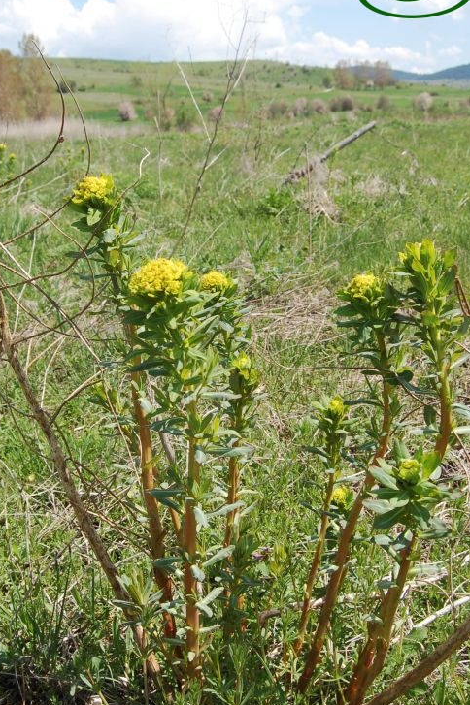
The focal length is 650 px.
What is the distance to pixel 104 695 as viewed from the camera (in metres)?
1.85

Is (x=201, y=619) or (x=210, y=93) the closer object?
(x=201, y=619)

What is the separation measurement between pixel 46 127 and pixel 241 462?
44.0 feet

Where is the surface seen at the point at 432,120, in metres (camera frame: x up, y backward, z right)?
(7.26, -21.35, 6.19)

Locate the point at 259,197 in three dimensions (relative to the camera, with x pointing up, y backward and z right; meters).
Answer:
(1.53, -6.55, 0.24)

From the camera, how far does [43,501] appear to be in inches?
106

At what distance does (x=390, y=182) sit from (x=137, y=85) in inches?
116

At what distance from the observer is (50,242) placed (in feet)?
18.9

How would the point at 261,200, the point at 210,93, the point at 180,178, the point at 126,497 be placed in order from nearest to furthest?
the point at 126,497, the point at 261,200, the point at 180,178, the point at 210,93

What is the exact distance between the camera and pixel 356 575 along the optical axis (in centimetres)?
202

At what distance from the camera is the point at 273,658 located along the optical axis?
1.94m

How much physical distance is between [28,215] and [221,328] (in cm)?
507

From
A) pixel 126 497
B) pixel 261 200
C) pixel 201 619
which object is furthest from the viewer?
pixel 261 200

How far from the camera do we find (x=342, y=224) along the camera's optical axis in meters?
5.65

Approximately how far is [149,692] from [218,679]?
322 millimetres

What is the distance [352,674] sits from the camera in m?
1.69

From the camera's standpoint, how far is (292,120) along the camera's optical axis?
1046cm

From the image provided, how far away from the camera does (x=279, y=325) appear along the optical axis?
3.95 m

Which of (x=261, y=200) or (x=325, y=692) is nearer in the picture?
(x=325, y=692)

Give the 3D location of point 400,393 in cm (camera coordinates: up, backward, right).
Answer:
(-19, -300, 75)

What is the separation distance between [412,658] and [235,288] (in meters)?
1.28

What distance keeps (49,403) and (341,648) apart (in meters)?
2.07

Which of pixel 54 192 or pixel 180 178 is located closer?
pixel 54 192
